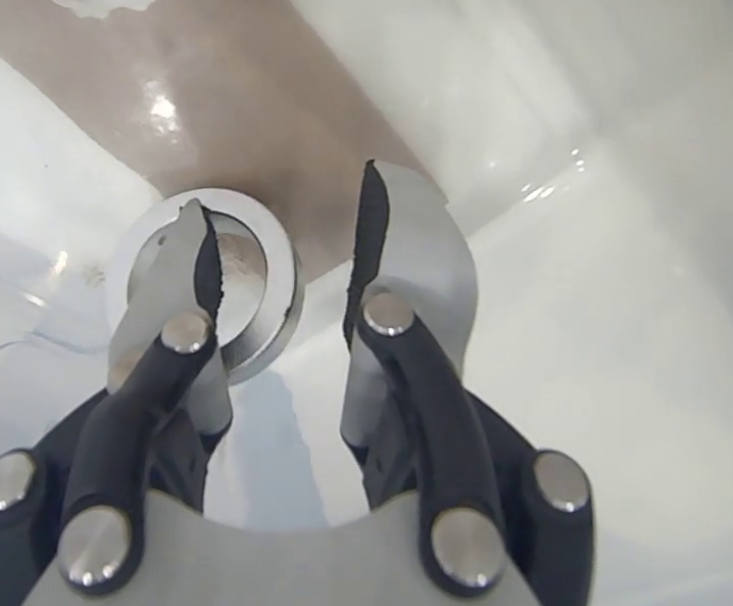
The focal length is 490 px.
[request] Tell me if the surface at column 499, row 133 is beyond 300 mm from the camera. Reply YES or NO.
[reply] NO.
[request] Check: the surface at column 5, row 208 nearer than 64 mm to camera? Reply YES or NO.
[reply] NO.
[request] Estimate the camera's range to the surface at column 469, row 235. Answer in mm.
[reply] Around 147 mm.
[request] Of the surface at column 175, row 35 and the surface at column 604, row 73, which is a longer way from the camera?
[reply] The surface at column 604, row 73 lies farther out.
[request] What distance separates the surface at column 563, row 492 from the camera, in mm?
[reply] That's 77 mm.
